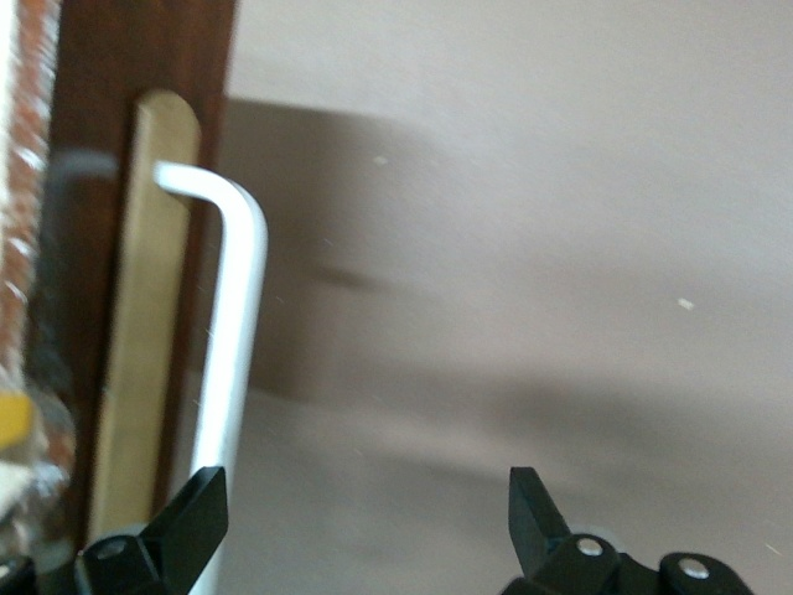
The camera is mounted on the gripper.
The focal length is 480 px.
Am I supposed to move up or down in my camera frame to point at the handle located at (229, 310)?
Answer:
up
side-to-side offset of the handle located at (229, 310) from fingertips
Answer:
0.042 metres to the left
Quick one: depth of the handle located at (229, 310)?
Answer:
0.146 metres
